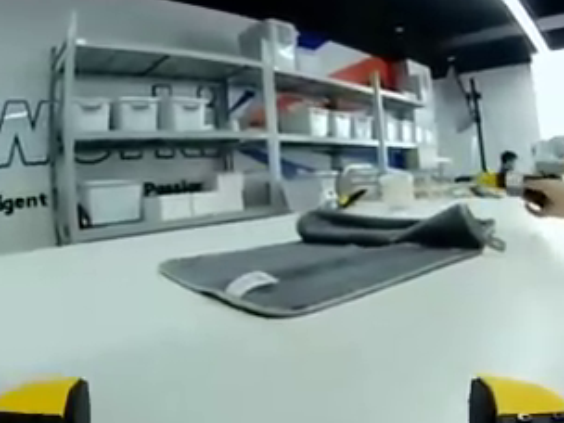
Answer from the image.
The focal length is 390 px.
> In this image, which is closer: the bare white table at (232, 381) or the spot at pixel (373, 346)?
the bare white table at (232, 381)
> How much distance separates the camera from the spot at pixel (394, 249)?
0.56 meters
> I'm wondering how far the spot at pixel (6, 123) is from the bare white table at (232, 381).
2.74 meters
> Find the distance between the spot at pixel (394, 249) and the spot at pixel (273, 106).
2.48 meters
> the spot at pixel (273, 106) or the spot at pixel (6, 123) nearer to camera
the spot at pixel (6, 123)
